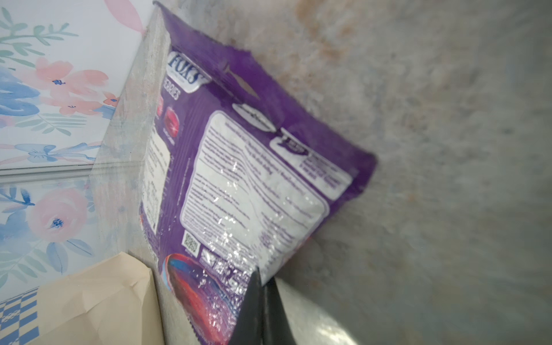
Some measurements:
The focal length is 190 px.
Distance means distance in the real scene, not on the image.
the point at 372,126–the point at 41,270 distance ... 83.0 centimetres
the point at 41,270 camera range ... 52.7 centimetres
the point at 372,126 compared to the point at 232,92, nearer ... the point at 372,126
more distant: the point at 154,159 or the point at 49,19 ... the point at 49,19
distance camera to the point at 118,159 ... 30.9 centimetres
